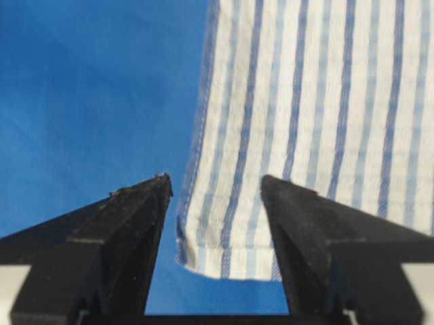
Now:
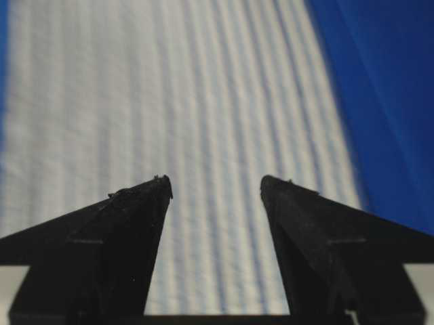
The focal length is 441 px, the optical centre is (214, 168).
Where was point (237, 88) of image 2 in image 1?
out of view
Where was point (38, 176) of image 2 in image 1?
[259, 33]
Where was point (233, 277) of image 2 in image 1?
out of view
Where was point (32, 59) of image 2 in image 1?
out of view
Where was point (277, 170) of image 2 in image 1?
out of view
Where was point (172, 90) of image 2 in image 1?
out of view
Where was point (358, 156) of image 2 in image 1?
out of view
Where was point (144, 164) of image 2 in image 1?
[404, 47]
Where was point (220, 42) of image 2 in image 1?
out of view
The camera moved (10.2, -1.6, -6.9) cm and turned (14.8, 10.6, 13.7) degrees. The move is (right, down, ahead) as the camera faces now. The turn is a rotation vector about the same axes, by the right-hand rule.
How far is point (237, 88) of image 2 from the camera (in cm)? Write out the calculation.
Match in image 1: out of view, so can't triangulate
Depth by eye: about 37.2 cm
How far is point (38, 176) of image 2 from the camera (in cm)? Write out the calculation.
Match in image 1: (259, 33)
Lens distortion: small
Corrected for the turn = (259, 33) rotated by (-14.8, -10.6, -13.7) degrees = (159, 153)
Disparity in x = 159 - 38 = 121 px
Pixels from centre = 159 - 214 = -55 px
Depth = (focal length * move right - pixels from centre * move ahead) / disparity = (441 * 10.2 - (-55) * (-6.9)) / 121 = (4498.2 - 379.5) / 121 = 4118.7 / 121 = 34.0 cm
